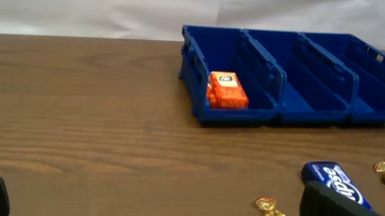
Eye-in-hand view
(1) Is the orange candy at (227, 91) leftwards compared to the claw?
Solution: no
(2) How far laterally do the gripper fingers have to travel to be aligned with the tray at (304, 100) (inches)? Answer in a sentence.
Solution: The left/right displacement of the tray at (304, 100) relative to the tool tip is 9in to the right.
